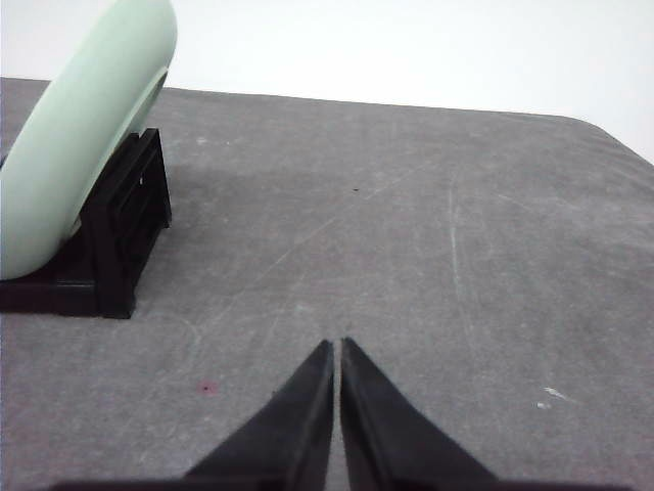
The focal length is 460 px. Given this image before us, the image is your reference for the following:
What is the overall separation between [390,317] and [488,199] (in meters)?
0.214

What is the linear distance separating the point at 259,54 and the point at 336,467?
1.910 ft

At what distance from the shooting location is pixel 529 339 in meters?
0.300

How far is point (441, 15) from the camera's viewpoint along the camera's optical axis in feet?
2.054

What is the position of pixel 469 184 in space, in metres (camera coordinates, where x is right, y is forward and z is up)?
(0.141, 0.487, 0.063)

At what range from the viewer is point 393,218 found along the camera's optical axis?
416 mm

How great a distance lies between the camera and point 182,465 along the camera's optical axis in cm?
21.2

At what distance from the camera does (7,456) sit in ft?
0.681

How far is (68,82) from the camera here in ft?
0.640

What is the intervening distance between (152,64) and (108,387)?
0.169 metres

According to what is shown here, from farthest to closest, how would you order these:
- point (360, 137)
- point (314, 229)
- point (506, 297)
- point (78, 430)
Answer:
point (360, 137) → point (314, 229) → point (506, 297) → point (78, 430)

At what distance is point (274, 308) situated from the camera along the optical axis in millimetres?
305

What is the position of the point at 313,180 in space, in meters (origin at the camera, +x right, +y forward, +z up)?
(-0.023, 0.467, 0.064)

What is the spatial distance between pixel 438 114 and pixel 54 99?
22.65 inches

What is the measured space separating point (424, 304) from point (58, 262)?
23.3 cm

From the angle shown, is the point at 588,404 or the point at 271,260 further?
the point at 271,260

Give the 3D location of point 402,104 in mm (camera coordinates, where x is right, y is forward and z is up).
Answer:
(99, 694, 209)

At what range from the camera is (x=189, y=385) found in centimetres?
24.9

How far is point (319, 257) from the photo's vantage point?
358mm

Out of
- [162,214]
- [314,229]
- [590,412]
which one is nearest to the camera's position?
[590,412]

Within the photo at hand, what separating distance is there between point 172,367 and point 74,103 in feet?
0.469

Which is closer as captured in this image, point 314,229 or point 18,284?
point 18,284

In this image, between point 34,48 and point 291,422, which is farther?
point 34,48
